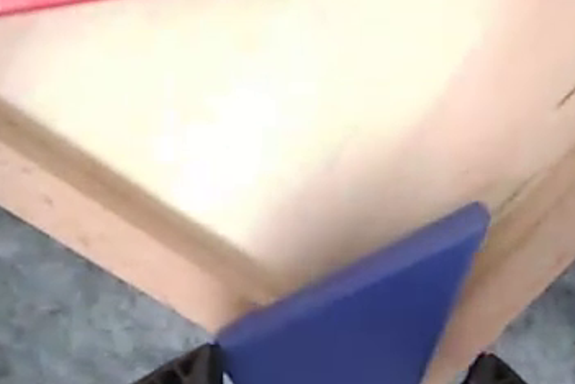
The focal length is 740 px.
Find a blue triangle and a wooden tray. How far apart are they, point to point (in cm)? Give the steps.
Blue triangle: pixel (326, 363), depth ≈ 11.9 cm
Wooden tray: pixel (220, 138), depth ≈ 12.2 cm
Gap in the image plane ≈ 4.1 cm
Depth gap = 12.2 - 11.9 = 0.3 cm
Straight-line distance = √(gap in the image plane² + depth gap²) = √(4.1² + 0.3²) = 4.1 cm
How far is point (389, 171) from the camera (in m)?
0.123
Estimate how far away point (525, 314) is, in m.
0.136
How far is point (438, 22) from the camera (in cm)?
11.3
